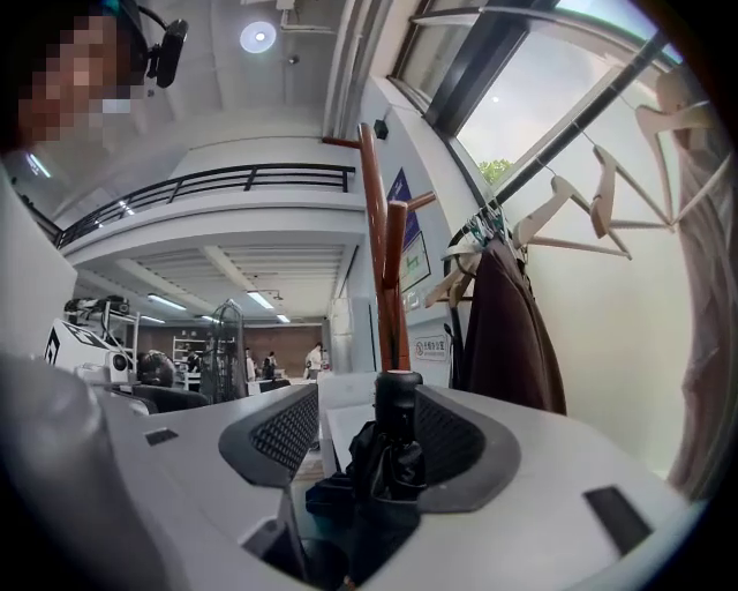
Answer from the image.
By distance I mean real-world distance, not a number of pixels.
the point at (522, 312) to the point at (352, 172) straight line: 2.8 m
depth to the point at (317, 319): 5.4 m
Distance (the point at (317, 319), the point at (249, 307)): 2.0 m
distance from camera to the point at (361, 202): 1.7 m
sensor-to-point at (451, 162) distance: 0.8 m
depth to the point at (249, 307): 4.2 m
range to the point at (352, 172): 2.2 m
